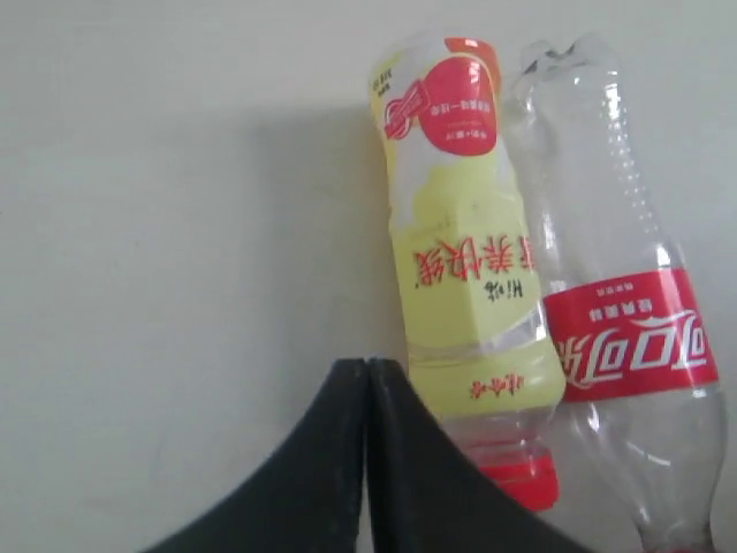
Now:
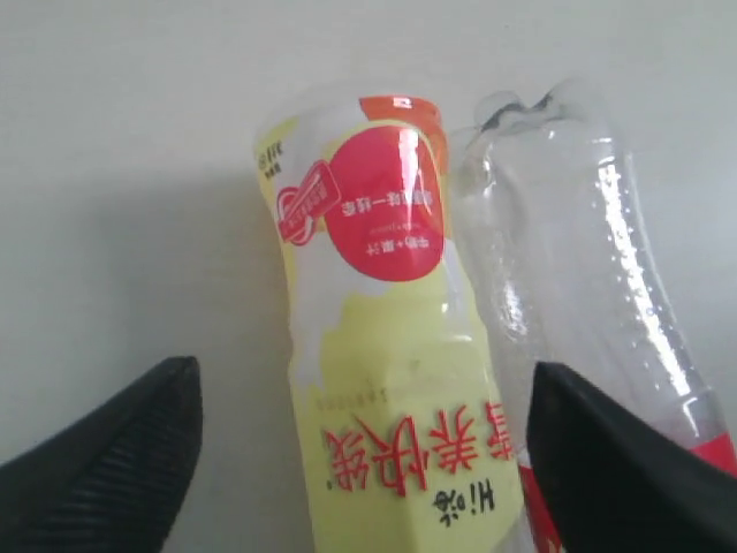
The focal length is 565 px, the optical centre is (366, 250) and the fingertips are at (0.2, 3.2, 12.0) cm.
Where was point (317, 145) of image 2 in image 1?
[415, 69]
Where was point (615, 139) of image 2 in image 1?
[620, 74]
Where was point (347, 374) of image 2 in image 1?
[432, 211]
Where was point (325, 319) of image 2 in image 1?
[417, 182]
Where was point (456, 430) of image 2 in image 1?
[500, 248]
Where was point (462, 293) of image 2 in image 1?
[507, 169]
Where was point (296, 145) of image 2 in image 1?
[401, 70]
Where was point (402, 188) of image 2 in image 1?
[470, 98]
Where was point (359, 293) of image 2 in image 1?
[441, 163]
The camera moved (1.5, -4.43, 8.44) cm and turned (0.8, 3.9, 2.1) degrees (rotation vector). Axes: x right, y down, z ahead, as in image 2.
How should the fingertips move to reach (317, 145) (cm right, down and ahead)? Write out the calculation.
In image 1: (415, 69)
Lens distortion: small
Without the rotation = (415, 69) rotated by (-0.8, -3.9, -2.1) degrees = (370, 77)
Parallax in y = 77 - 145 = -68 px
Pixels from centre = 77 - 250 = -173 px
Depth = (focal length * move down - pixels from centre * move ahead) / parallax = (565 * (-4.43) - (-173) * 8.44) / (-68) = (-2502.95 - (-1460.12)) / (-68) = -1042.83 / (-68) = 15.3 cm
Right of the camera = (x - centre x) * depth / focal length = (317 - 366) * 15.3 / 565 = -1.3 cm
Down from the camera = (y - centre y) * depth / focal length = (145 - 250) * 15.3 / 565 = -2.8 cm
From the fingertips = (right, down, depth) - fingertips = (-1.3, -2.8, 15.3) - (0.2, 3.2, 12.0) = (-1.5, -6.0, 3.3) cm
Would the fingertips close on that exact spot? no
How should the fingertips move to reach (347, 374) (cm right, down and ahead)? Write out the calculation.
In image 1: (432, 211)
Lens distortion: small
Without the rotation = (432, 211) rotated by (-0.8, -3.9, -2.1) degrees = (392, 217)
Parallax in y = 217 - 374 = -157 px
Pixels from centre = 217 - 250 = -33 px
Depth = (focal length * move down - pixels from centre * move ahead) / parallax = (565 * (-4.43) - (-33) * 8.44) / (-157) = (-2502.95 - (-278.52)) / (-157) = -2224.43 / (-157) = 14.2 cm
Right of the camera = (x - centre x) * depth / focal length = (347 - 366) * 14.2 / 565 = -0.5 cm
Down from the camera = (y - centre y) * depth / focal length = (374 - 250) * 14.2 / 565 = 3.1 cm
From the fingertips = (right, down, depth) - fingertips = (-0.5, 3.1, 14.2) - (0.2, 3.2, 12.0) = (-0.7, -0.1, 2.2) cm
Would the fingertips close on that exact spot? no
